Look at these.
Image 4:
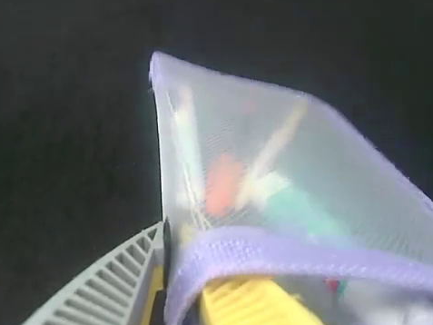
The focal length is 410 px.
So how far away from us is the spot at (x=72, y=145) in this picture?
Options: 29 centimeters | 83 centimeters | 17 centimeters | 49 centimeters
29 centimeters
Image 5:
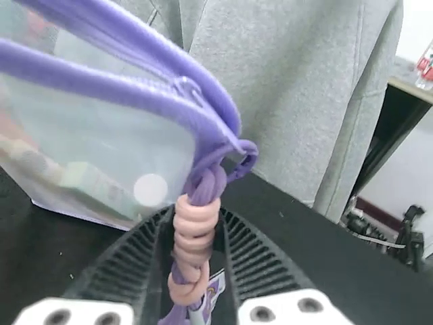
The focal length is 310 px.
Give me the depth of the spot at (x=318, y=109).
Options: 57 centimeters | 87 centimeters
57 centimeters
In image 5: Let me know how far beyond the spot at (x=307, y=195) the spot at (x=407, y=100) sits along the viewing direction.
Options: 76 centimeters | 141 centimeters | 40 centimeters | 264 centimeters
76 centimeters
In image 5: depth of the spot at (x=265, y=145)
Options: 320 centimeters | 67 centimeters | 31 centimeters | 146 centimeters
67 centimeters
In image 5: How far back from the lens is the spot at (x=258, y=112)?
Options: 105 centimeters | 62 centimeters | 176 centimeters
62 centimeters
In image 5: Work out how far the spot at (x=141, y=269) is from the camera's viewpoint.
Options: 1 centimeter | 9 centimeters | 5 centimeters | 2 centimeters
9 centimeters
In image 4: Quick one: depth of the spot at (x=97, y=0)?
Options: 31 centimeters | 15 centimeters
31 centimeters
